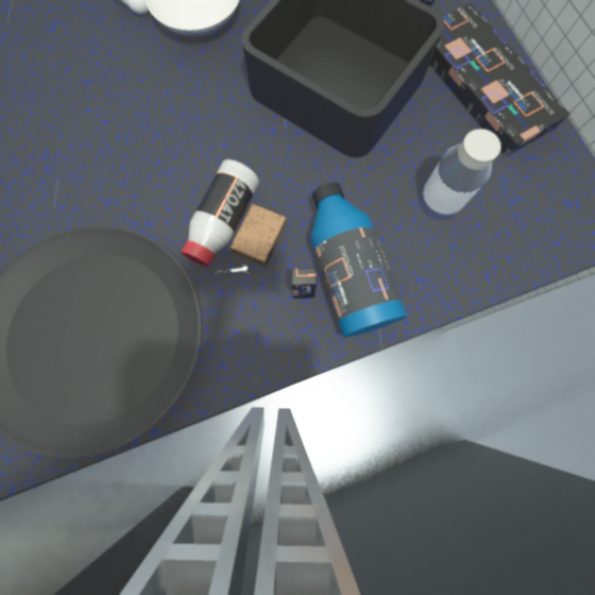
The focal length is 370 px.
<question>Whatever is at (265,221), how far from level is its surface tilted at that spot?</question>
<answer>~0 deg</answer>
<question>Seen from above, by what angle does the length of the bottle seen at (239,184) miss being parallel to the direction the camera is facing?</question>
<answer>~25 deg</answer>
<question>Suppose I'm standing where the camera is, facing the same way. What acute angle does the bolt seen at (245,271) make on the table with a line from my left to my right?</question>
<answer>~7 deg</answer>
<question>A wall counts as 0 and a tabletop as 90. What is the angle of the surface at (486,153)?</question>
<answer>~89 deg</answer>
